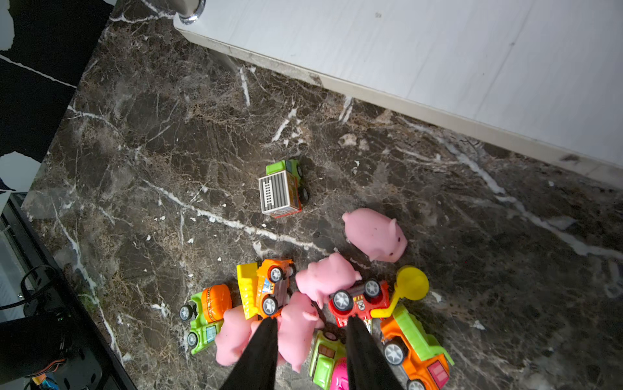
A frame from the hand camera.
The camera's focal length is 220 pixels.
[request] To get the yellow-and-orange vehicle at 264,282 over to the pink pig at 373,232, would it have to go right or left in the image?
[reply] right
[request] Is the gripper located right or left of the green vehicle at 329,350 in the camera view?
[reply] left
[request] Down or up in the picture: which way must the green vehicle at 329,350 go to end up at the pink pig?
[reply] up
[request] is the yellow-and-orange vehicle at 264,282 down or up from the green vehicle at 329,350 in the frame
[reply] up
